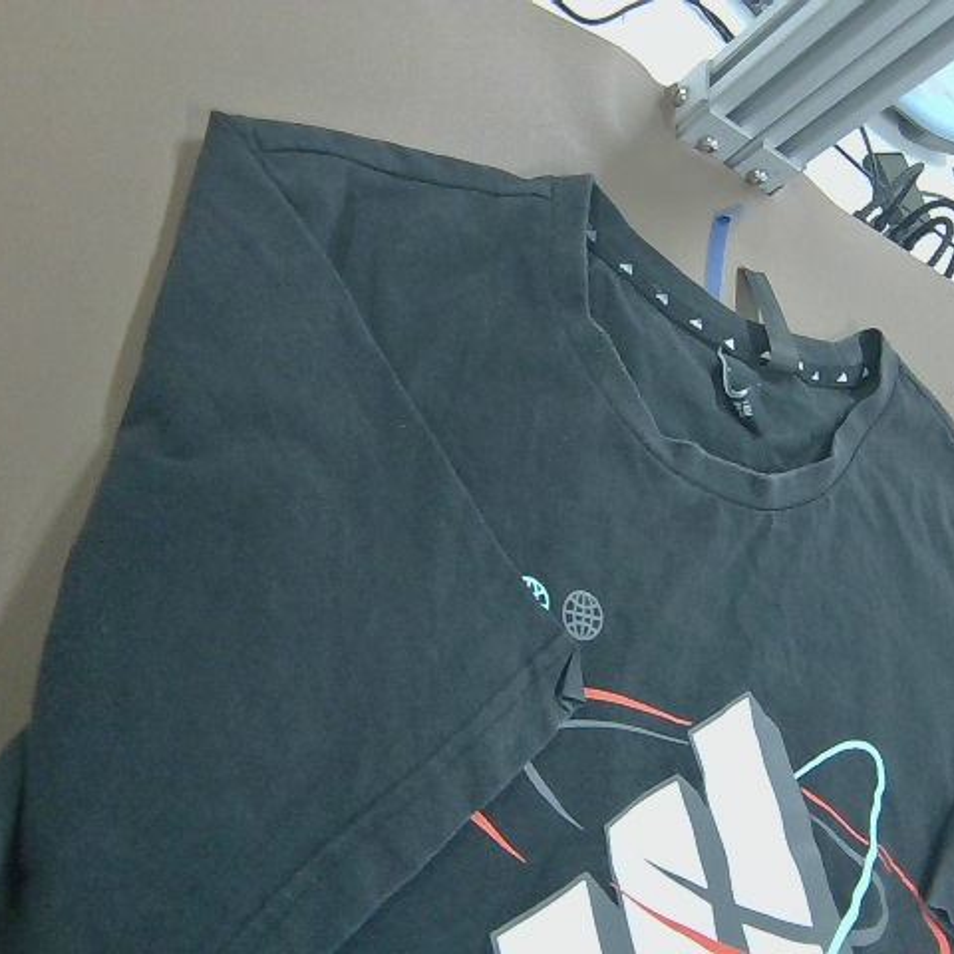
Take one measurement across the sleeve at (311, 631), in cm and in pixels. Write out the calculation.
Actual span ≈ 15.6 cm
Edge pixels: (79, 537), (554, 731)
Span in pixels = sqrt((554 - 79)^2 + (731 - 537)^2) = 513 px
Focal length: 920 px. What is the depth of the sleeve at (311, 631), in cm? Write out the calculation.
Depth = focal length * actual span / span in pixels = 920 * 15.6 / 513 = 28.0 cm
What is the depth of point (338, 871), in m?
0.256
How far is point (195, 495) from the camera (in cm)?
26.1
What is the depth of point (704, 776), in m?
0.337
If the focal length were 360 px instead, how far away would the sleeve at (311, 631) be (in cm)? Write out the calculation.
Depth = focal length * actual span / span in pixels = 360 * 15.6 / 513 = 10.9 cm
